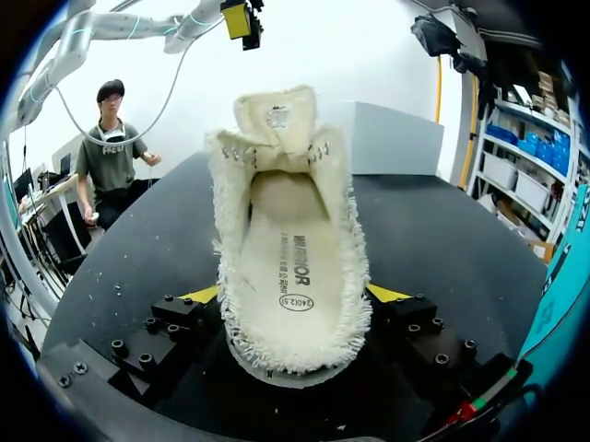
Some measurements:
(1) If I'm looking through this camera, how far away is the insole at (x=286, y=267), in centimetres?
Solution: 11.2 centimetres
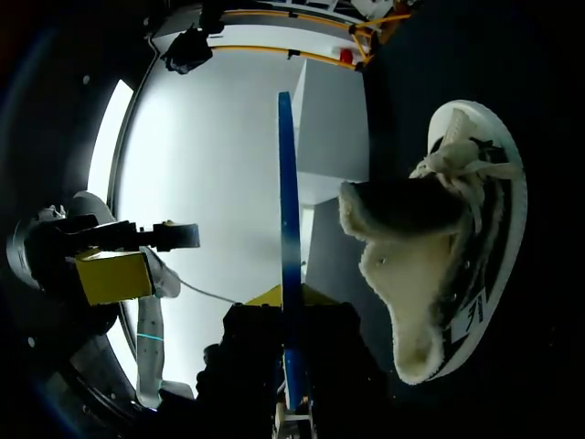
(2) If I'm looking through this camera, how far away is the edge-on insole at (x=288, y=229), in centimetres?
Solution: 8.3 centimetres
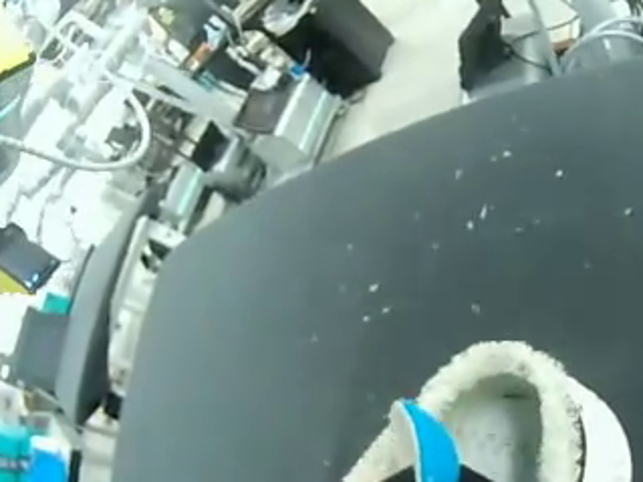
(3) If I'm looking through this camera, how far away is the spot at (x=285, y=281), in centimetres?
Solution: 32.6 centimetres
